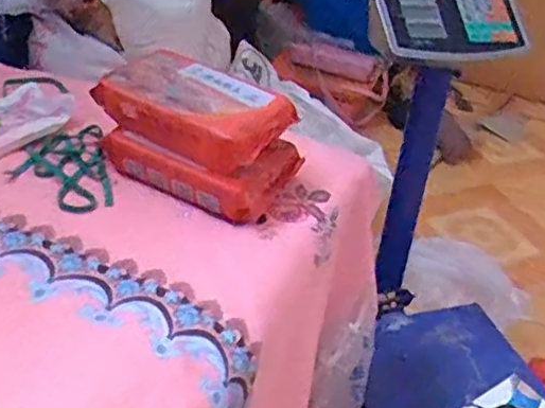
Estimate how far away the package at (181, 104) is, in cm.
74.5
